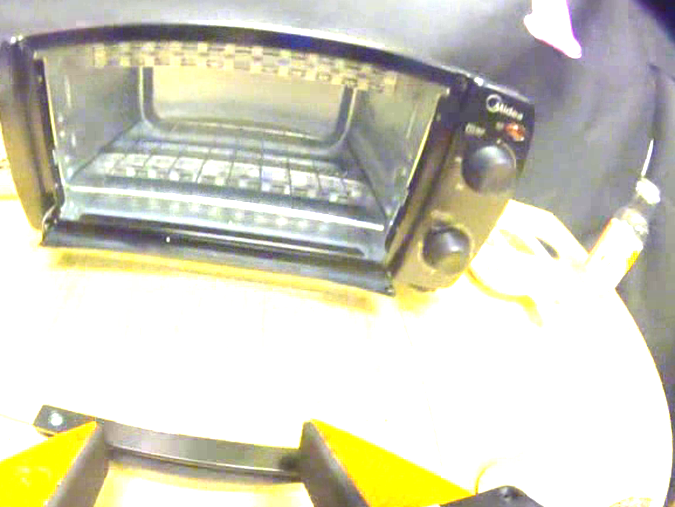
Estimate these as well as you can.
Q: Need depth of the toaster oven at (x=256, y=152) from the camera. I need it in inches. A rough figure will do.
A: 14
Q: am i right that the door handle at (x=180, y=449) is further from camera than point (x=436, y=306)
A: no
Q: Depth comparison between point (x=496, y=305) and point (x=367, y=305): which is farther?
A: point (x=496, y=305)
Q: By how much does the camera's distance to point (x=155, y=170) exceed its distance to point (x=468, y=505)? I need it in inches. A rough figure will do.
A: 8
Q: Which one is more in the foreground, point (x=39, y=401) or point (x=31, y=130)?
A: point (x=39, y=401)
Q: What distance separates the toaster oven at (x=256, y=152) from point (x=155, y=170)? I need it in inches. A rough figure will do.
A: 4
